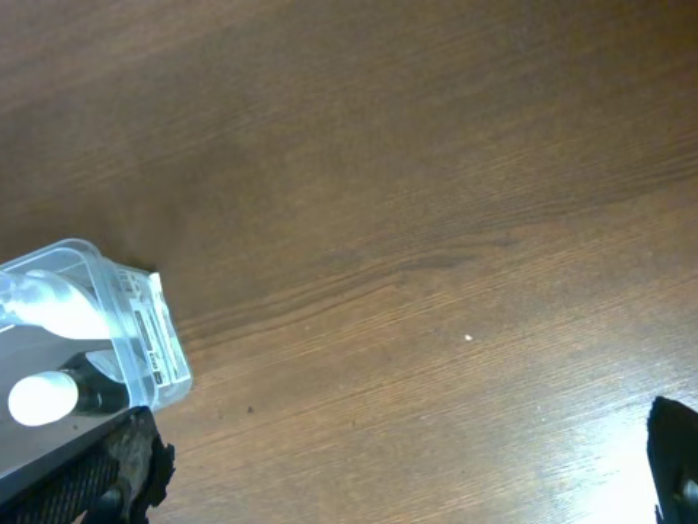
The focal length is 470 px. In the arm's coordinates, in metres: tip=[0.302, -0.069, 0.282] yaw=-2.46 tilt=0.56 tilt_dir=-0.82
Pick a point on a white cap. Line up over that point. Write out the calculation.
White cap: pixel (44, 393)
Spot straight below the gripper: (402, 350)
Offset right in the image ≈ -0.219 m
Offset up in the image ≈ -0.023 m
Image right, in the arm's axes = (cos(yaw), sin(yaw)) = (cos(-2.46), sin(-2.46)) = (-0.777, -0.630)
Image up, in the arm's axes = (-sin(yaw), cos(yaw)) = (0.630, -0.777)
Move = offset right × image right + offset up × image up = -0.219 × (-0.777, -0.630) + (-0.023) × (0.630, -0.777) = (0.156, 0.156) m
Goal = tip + move = (0.302, -0.069) + (0.156, 0.156) = (0.458, 0.087) m
Length of the move = √(0.156² + 0.156²) = 0.221 m
Lined up already (within 0.02 m)? 0.221 ≥ 0.02, so no
